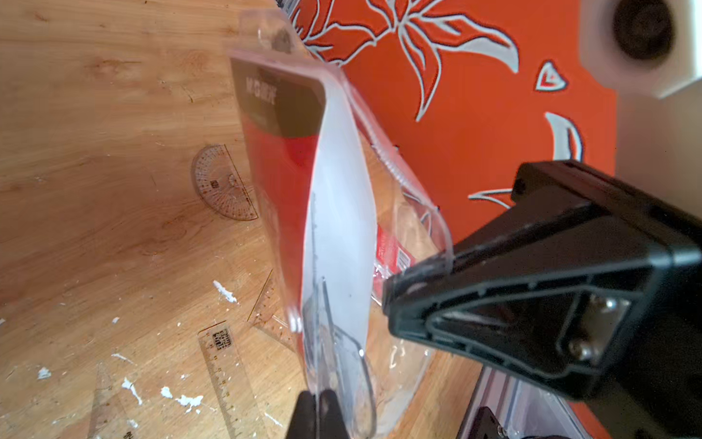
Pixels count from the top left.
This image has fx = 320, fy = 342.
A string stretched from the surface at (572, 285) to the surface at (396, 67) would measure 57 cm.
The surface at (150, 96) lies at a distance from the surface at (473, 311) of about 38 cm.
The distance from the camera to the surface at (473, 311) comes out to 14 cm.
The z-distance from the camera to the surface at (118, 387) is 22 cm.
